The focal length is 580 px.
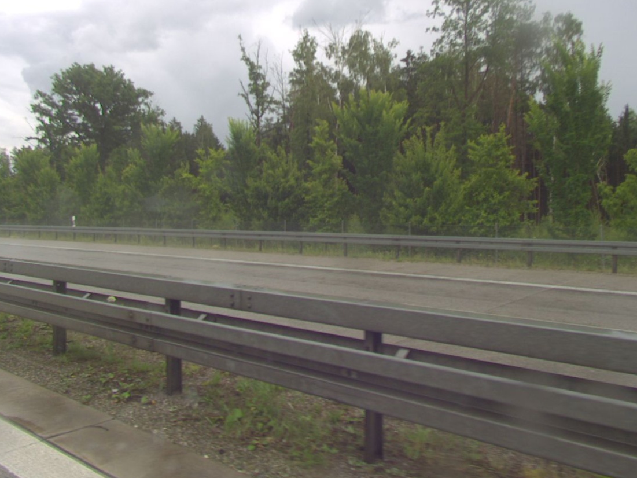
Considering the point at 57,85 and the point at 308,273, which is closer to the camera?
the point at 308,273

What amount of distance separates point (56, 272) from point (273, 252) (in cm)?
786

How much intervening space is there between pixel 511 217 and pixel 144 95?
64.9 metres

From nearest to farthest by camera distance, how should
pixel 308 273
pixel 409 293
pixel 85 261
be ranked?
pixel 409 293
pixel 308 273
pixel 85 261

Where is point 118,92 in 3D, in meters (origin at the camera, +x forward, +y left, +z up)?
(71.89, 25.49, 18.15)

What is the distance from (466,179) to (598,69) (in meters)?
5.41

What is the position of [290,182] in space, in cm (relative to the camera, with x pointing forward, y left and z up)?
(2456, 120, 236)

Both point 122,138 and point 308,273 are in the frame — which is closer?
point 308,273

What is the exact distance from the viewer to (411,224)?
2029cm

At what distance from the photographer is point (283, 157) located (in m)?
25.5

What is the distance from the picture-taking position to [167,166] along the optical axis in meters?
32.0

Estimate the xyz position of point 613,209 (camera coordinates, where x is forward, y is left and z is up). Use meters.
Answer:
(16.90, -8.48, 0.83)

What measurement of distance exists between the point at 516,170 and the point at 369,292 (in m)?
10.8

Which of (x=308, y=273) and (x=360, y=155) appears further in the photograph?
(x=360, y=155)

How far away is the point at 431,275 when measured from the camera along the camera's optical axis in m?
13.8

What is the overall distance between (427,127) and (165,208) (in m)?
15.9

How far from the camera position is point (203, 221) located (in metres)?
29.2

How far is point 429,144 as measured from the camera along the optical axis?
67.8 feet

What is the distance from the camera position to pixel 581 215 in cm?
1786

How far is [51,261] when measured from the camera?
18.8 meters

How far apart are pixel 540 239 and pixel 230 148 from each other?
15649 millimetres

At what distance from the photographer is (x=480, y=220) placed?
19.5 metres

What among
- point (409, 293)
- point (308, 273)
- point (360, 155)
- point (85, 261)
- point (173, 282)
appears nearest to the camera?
point (409, 293)
